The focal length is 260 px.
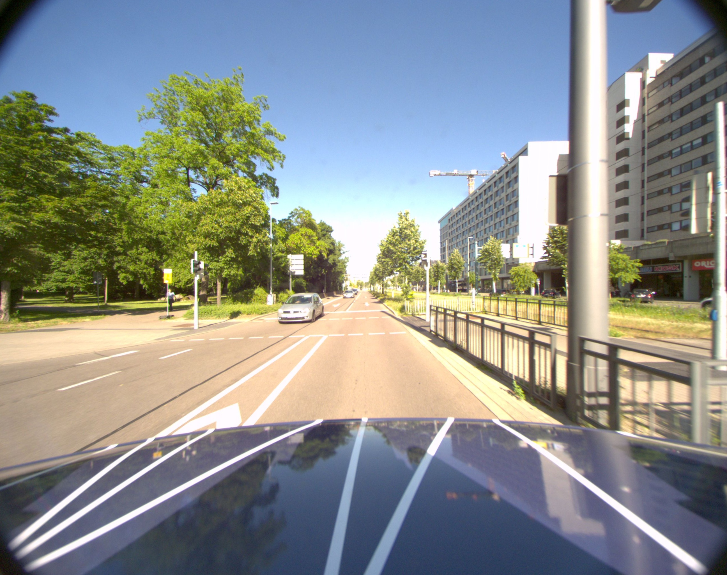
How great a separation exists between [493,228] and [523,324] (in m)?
68.1

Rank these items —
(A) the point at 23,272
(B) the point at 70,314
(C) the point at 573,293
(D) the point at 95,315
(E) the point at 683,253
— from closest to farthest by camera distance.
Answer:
1. (C) the point at 573,293
2. (A) the point at 23,272
3. (D) the point at 95,315
4. (B) the point at 70,314
5. (E) the point at 683,253

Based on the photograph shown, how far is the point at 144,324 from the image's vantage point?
13.7 meters

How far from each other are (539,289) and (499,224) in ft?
86.3

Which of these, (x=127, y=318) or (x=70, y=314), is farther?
(x=70, y=314)

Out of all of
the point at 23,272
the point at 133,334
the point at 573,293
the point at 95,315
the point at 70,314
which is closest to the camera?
the point at 573,293

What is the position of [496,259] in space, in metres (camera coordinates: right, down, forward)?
(15.11, -3.55, 29.41)

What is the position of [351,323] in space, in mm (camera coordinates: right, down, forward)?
(-691, 1647, 12771)

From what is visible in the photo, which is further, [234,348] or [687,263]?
[687,263]

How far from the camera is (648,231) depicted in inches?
1670

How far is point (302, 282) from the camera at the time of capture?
36.5 metres

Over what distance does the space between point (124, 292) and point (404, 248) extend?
52731mm

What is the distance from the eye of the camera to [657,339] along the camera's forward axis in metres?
7.96

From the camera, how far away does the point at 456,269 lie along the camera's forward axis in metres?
41.0

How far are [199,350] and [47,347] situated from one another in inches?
221

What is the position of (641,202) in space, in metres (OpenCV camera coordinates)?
(47.09, -15.02, 43.51)

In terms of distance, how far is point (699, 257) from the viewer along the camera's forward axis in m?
27.9

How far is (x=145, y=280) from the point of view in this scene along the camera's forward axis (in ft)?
128

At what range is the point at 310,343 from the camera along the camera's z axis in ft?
26.6

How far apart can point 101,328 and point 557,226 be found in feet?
58.2

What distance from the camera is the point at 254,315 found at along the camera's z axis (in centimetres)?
1599

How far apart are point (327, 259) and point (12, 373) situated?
120ft

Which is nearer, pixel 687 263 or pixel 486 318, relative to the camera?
pixel 486 318
